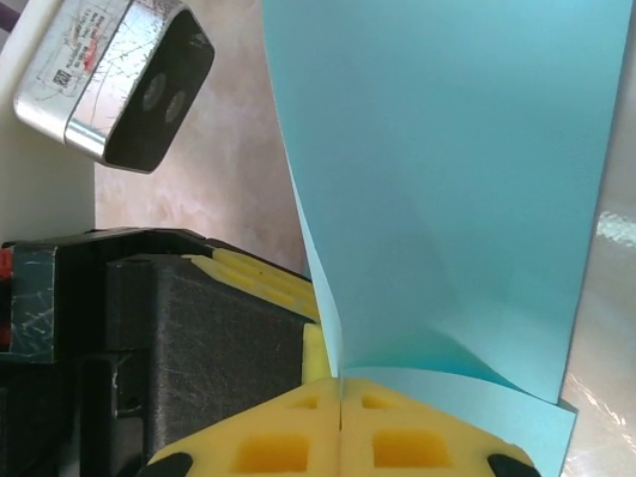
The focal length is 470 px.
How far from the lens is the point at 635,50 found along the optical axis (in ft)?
0.31

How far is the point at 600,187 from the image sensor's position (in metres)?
0.10

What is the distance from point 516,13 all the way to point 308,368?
0.321 feet

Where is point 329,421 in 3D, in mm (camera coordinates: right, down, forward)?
(2, 28, 73)

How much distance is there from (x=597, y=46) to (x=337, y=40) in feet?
0.26

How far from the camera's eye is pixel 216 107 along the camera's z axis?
219mm

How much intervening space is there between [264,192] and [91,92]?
3.93 inches

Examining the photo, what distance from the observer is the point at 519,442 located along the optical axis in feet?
0.37

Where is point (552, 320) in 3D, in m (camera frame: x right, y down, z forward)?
(0.055, 0.019, 0.107)

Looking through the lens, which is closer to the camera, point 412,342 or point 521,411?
point 521,411

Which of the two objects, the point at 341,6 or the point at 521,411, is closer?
the point at 521,411

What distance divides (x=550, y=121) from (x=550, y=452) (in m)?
0.08

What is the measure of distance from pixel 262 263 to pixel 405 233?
0.04m

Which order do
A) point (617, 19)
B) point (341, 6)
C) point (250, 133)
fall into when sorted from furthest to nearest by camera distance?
point (250, 133) > point (341, 6) > point (617, 19)

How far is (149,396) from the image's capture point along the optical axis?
0.11m

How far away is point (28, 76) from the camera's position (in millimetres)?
97

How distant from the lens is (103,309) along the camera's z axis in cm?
11.6

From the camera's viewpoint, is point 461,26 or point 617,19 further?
point 461,26

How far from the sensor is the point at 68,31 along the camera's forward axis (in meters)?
0.10

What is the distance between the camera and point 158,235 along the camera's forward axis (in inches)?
5.54

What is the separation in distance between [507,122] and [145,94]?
84mm

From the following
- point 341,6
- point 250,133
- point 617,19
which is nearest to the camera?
point 617,19

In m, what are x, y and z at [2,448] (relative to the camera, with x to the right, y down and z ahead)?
(-0.058, 0.039, 0.091)
